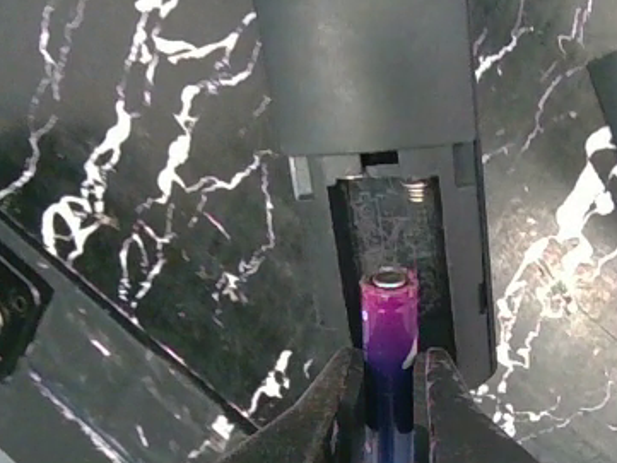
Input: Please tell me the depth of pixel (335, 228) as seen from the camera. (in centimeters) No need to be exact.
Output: Approx. 15 cm.
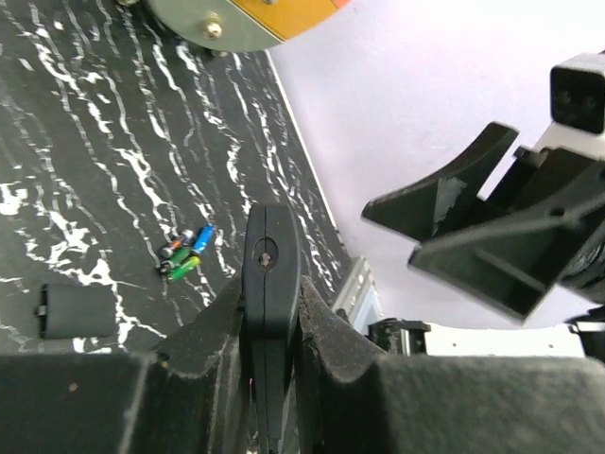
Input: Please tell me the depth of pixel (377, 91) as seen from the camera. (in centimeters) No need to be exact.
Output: Approx. 73 cm.
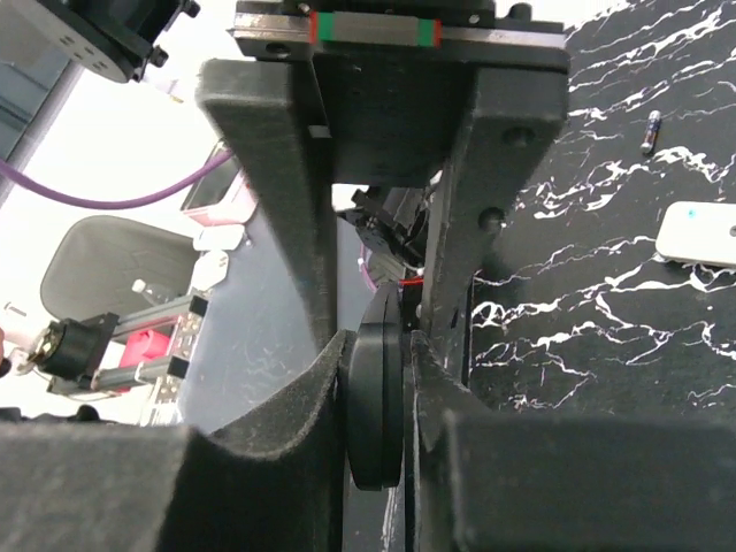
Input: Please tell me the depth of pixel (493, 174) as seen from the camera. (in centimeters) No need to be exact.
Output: Approx. 13 cm.
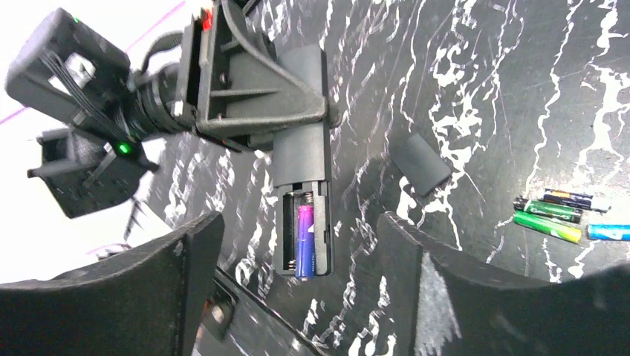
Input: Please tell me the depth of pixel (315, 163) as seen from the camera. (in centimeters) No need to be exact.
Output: Approx. 19 cm.
